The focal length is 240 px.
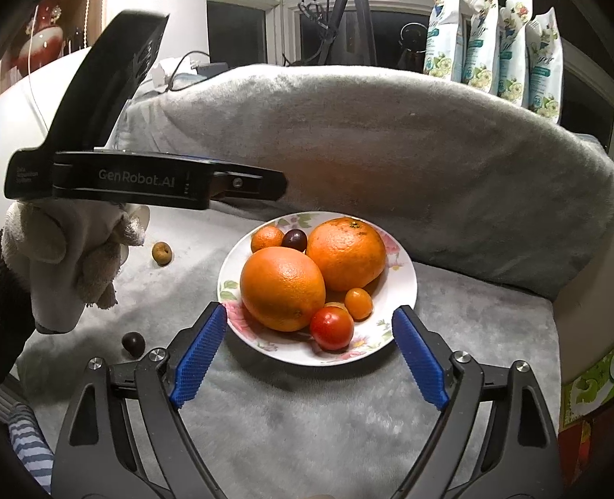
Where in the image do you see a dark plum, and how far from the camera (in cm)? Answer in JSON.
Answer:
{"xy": [294, 239], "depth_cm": 21.3}

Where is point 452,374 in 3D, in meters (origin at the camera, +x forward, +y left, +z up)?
(0.064, -0.051, -0.044)

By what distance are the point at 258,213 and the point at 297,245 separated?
13.6 cm

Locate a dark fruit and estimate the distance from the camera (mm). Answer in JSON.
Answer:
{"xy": [133, 344], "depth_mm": 165}

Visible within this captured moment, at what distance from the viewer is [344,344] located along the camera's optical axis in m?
0.151

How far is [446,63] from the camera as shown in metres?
0.221

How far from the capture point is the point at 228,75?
22.5 centimetres

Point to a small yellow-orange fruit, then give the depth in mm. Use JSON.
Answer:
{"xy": [358, 303], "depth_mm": 187}

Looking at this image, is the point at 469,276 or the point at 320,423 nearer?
the point at 320,423

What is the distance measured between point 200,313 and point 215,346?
12.8cm

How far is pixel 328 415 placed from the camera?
14.1 centimetres

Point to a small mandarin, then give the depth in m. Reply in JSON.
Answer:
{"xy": [267, 238], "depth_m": 0.218}

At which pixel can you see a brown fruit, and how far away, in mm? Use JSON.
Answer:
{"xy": [161, 252], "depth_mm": 253}

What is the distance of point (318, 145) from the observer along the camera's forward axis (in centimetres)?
21.5

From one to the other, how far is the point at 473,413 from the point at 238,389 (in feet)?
0.537

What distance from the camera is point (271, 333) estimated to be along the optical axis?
0.177m

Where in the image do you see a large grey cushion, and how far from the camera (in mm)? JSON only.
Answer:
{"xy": [384, 153], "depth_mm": 196}

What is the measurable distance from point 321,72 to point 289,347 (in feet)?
0.786

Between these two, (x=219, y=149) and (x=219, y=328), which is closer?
(x=219, y=328)

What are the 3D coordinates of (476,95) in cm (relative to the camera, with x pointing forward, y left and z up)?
(13.0, -14.3, 12.7)

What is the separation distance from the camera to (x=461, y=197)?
0.186m

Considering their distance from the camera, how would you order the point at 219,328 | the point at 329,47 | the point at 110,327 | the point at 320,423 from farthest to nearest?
the point at 329,47 → the point at 110,327 → the point at 320,423 → the point at 219,328

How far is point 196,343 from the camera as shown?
0.268 feet
